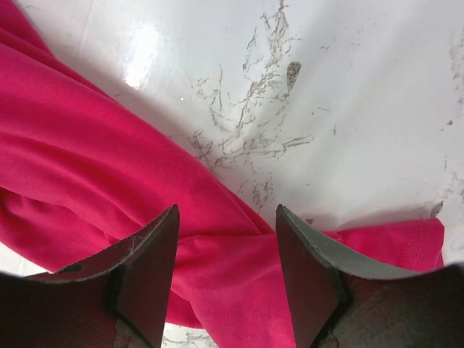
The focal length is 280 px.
In a straight line, how far is the cloth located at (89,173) from the fingertips, in inches? Roughly is fine.

3

